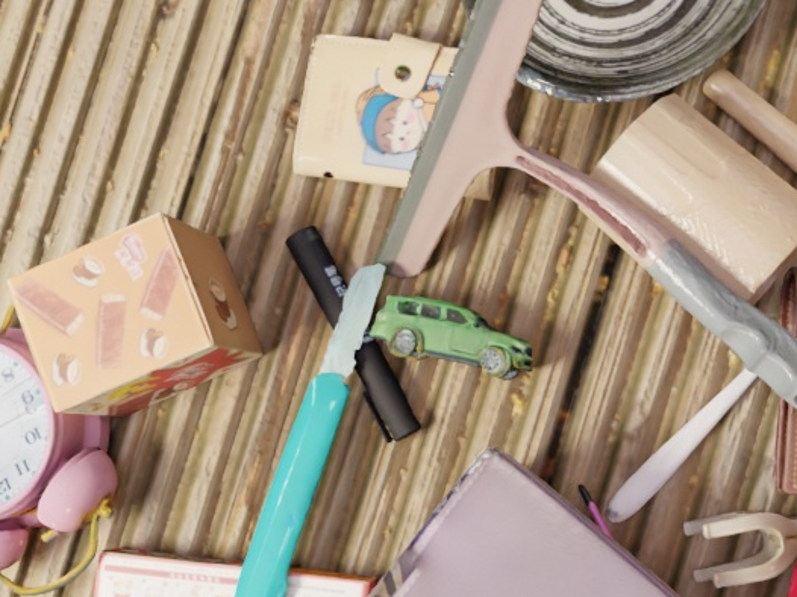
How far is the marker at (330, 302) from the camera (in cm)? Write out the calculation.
Edge pixels: (300, 229), (406, 439)
True size across the view: about 13.2 cm
Apparent size = sqrt((406 - 300)^2 + (439 - 229)^2) = 235 px
Focal length: about 1390 px
Distance = focal length * true size / apparent size = 1390 * 13.2 / 235 = 78.1 cm
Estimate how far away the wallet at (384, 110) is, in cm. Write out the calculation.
Edge pixels: (395, 34), (359, 183)
True size across the view: about 8.7 cm
Apparent size = sqrt((395 - 359)^2 + (183 - 34)^2) = 153 px
Distance = focal length * true size / apparent size = 1390 * 8.7 / 153 = 79.0 cm
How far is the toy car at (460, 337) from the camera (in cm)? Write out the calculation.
Edge pixels: (371, 323), (533, 358)
True size across the view: about 9.1 cm
Apparent size = sqrt((533 - 371)^2 + (358 - 323)^2) = 166 px
Distance = focal length * true size / apparent size = 1390 * 9.1 / 166 = 76.2 cm
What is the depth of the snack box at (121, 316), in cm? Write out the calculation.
Edge pixels: (33, 360), (234, 274)
True size across the view: about 12.0 cm
Apparent size = sqrt((234 - 33)^2 + (360 - 274)^2) = 219 px
Distance = focal length * true size / apparent size = 1390 * 12.0 / 219 = 76.2 cm
